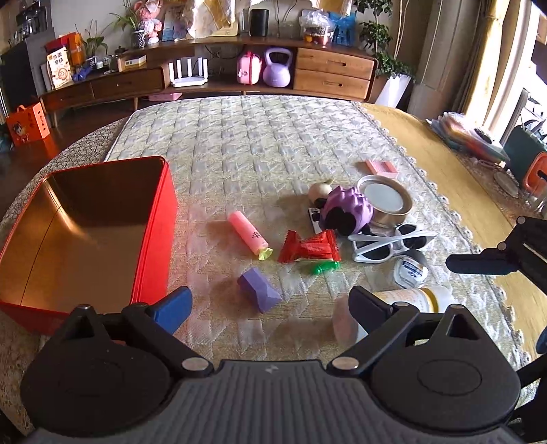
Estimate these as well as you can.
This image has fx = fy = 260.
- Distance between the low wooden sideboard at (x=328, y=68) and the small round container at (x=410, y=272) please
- 152.8 cm
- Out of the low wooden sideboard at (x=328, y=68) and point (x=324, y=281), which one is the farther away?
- the low wooden sideboard at (x=328, y=68)
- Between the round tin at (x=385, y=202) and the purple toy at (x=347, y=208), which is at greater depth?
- the round tin
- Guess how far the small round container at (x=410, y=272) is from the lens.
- 22.6 cm
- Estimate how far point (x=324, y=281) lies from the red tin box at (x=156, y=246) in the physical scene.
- 15.4 cm
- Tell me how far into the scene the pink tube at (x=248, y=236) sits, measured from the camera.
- 24.8 cm
